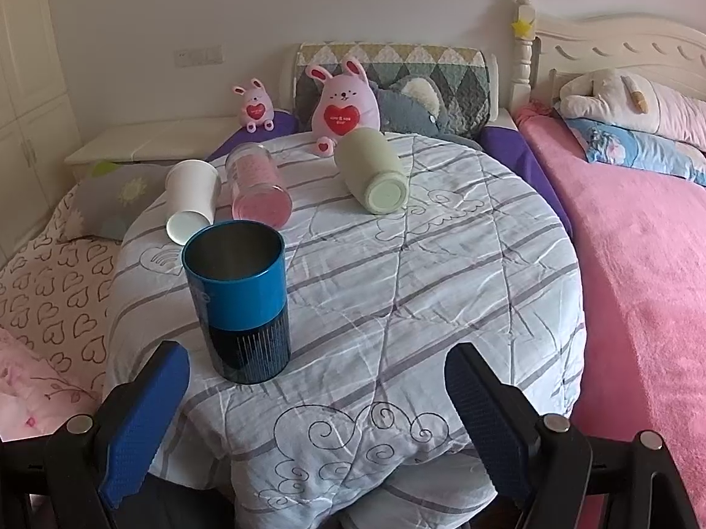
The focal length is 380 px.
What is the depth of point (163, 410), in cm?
9.4
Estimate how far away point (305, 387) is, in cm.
27.2
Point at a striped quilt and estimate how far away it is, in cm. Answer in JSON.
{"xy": [357, 437], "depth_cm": 24.7}
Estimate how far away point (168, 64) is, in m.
1.532
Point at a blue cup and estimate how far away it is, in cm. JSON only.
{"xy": [231, 260], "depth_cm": 26.0}
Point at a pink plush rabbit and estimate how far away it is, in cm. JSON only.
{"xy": [347, 105], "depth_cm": 57.7}
